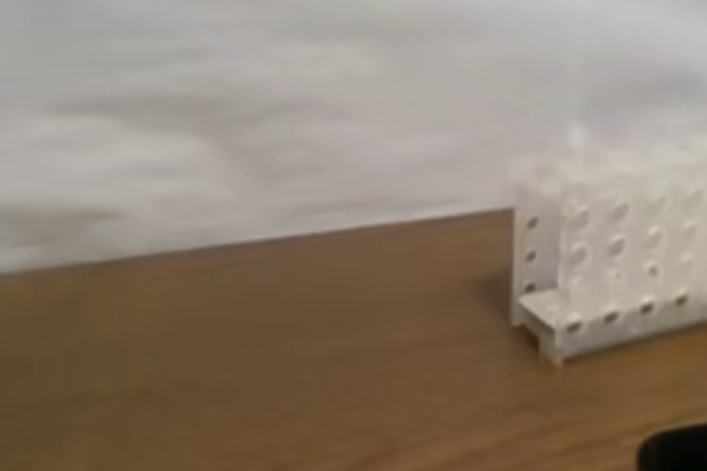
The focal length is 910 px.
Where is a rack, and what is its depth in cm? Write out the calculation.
Pixel: (683, 245)
Opposite edges: (658, 149), (701, 320)
Apparent span = √((701 - 658)² + (320 - 149)²) = 176 px
Physical span ≈ 9.8 cm
Distance = focal length · physical span / apparent span = 910 · 9.8 / 176 = 50.7 cm
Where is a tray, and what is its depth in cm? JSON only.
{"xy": [705, 469], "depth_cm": 35.4}
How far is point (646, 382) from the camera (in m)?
0.461
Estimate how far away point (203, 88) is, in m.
0.585
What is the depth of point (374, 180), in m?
0.636
